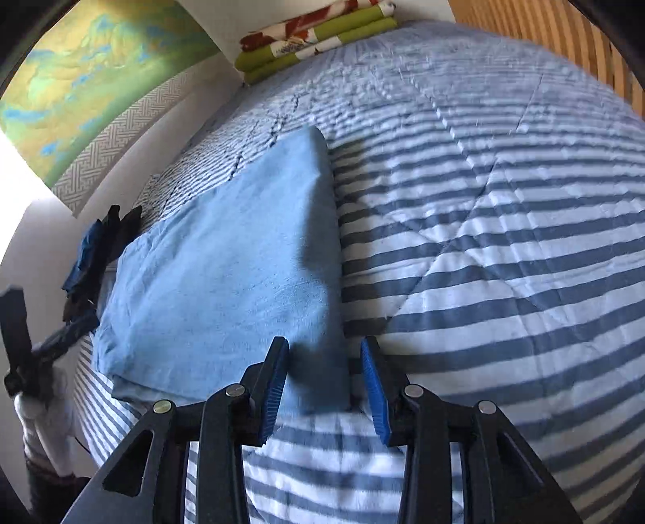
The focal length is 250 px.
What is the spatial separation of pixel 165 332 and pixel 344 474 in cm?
18.2

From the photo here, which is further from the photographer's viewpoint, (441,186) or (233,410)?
(441,186)

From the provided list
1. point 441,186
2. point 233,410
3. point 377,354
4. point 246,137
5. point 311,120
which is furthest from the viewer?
point 246,137

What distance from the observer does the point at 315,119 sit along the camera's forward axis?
0.997 feet

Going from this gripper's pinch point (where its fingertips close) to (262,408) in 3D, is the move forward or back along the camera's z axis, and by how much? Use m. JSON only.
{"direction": "back", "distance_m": 0.058}

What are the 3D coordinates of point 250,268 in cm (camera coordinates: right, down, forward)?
(-5.0, -0.7, 16.5)

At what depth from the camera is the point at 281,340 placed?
113mm

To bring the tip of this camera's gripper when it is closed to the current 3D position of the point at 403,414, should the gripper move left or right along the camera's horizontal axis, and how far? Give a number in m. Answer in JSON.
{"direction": "right", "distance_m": 0.024}

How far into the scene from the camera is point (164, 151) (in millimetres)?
760

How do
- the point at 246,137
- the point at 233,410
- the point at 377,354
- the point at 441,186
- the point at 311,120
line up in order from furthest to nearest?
the point at 246,137
the point at 311,120
the point at 441,186
the point at 377,354
the point at 233,410

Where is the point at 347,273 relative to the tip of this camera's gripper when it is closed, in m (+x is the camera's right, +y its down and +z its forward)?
(0.014, -0.039, 0.025)

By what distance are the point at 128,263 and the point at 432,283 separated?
419 mm

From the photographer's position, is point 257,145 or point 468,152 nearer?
point 468,152

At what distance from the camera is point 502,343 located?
9.3 centimetres

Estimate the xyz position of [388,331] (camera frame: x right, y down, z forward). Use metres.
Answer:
(0.034, 0.028, 0.126)

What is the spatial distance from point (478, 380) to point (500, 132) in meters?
0.20

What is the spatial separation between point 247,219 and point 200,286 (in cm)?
6.8

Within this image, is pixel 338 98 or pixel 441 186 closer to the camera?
pixel 441 186

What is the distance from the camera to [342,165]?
214 millimetres

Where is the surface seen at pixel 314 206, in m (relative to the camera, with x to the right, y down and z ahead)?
(-0.006, -0.048, 0.159)

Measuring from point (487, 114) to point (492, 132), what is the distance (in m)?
0.04

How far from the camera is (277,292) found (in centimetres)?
14.1

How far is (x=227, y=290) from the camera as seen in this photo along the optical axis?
0.554 feet

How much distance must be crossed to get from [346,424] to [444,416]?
6.6 cm

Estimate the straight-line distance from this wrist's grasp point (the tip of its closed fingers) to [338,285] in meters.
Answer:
0.03

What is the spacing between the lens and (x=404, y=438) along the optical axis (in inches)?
2.43

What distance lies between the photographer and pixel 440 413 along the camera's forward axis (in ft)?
0.20
